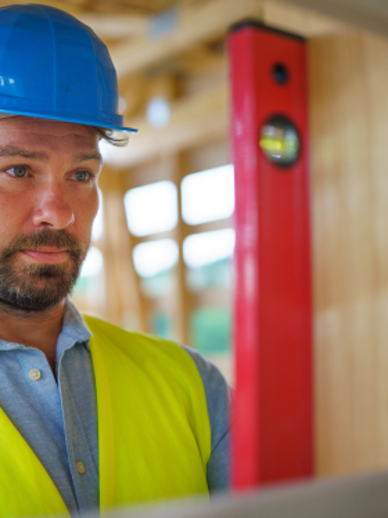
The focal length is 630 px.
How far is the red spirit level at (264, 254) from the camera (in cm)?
51.2
